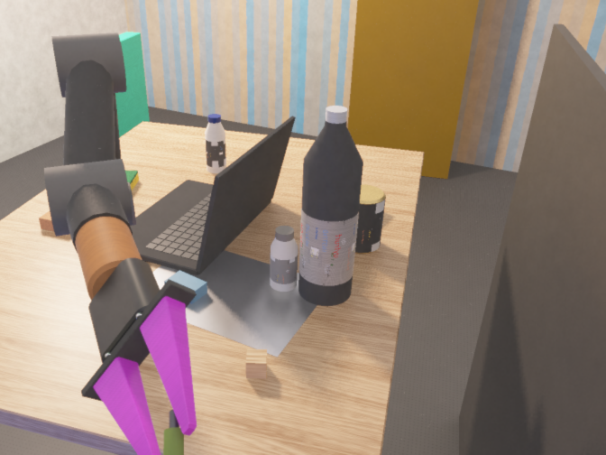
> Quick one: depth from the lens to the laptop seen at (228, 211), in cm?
98.3 centimetres
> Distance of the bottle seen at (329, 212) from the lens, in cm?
83.9 centimetres
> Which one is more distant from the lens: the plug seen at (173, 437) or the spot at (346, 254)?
the spot at (346, 254)
